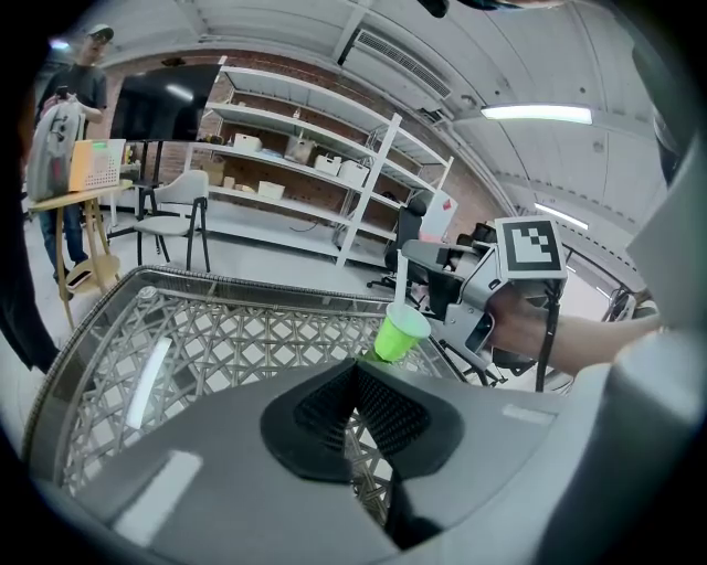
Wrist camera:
Tell me the distance from the viewpoint to the cup seen at (400,334).
A) 0.38 m B) 0.22 m C) 0.13 m
B

Could you estimate how far pixel (315,217) is from the camera?
A) 3.60 m B) 2.41 m
B

Which has the larger depth value, pixel (337,260) or pixel (362,343)?
A) pixel (337,260) B) pixel (362,343)
A

I'd like to know which is nearer the camera: pixel (315,333) or pixel (471,220).
A) pixel (471,220) B) pixel (315,333)
B

distance from camera to pixel (467,209)?
A) 14.22 m B) 3.19 m C) 6.74 m
B

